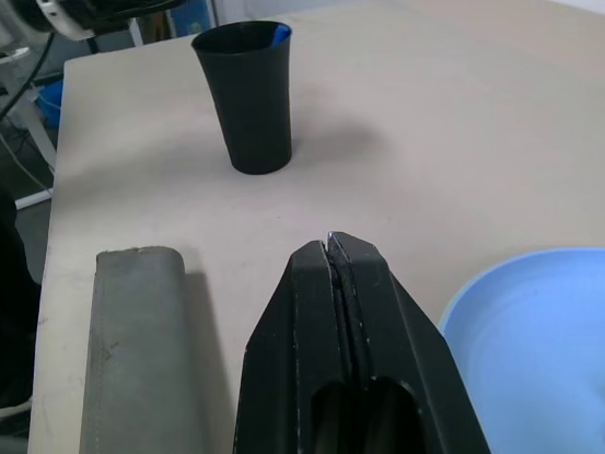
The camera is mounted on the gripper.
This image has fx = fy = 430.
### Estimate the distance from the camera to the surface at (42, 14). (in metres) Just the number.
0.28

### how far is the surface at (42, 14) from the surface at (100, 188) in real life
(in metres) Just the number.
0.15

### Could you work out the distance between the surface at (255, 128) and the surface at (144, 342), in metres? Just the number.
0.19

